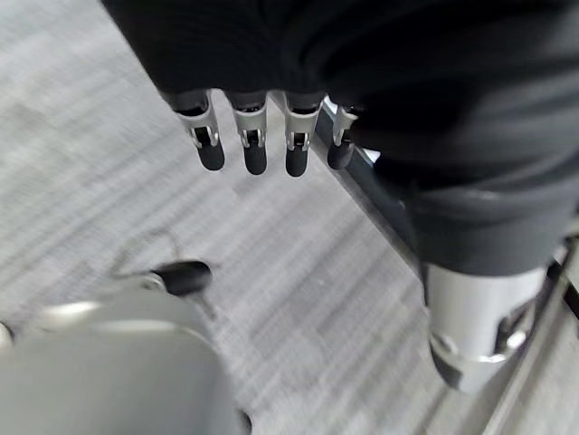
Input: Is the surface at (319, 23) less than 30 mm from the camera?
Output: nope
Input: The surface at (143, 43) further away than the surface at (70, 253)?
Output: nope
Input: ok so the surface at (215, 248) and the surface at (518, 420), which one is further away from the camera in this shot
Output: the surface at (518, 420)
Input: The surface at (215, 248) is how far from the surface at (319, 23)? A rough figure will do.
Output: 604 mm
Input: Find the depth of the surface at (108, 260). A rough figure will do.
Output: 558 mm
